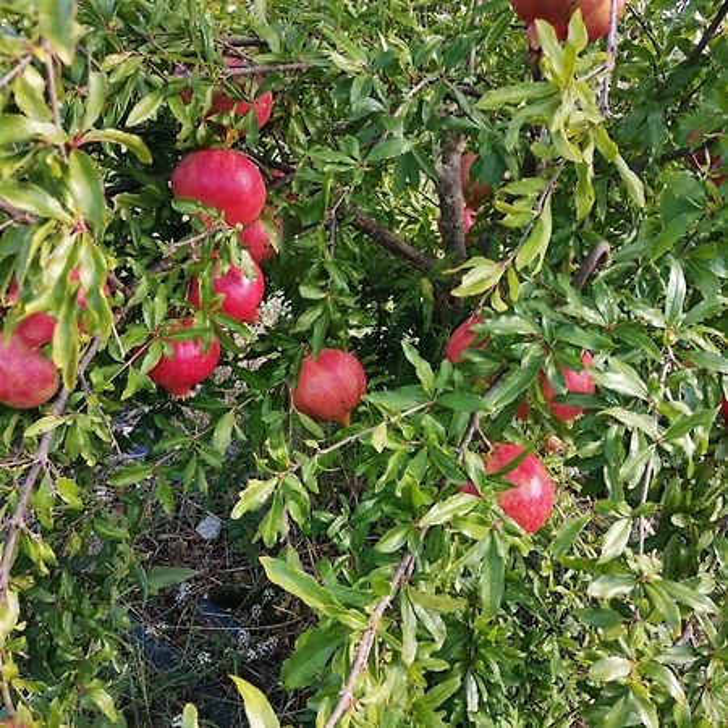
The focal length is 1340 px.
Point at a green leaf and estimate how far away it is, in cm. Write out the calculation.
Pixel: (309, 592)
Edges: (261, 558), (364, 628)
Apparent span = √((364 - 261)² + (628 - 558)²) = 125 px
Physical span ≈ 7.5 cm
Depth = focal length · physical span / apparent span = 1340 · 7.5 / 125 = 80.4 cm
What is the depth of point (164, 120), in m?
1.17
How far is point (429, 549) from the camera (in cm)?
91.3
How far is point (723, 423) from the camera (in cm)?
109.1
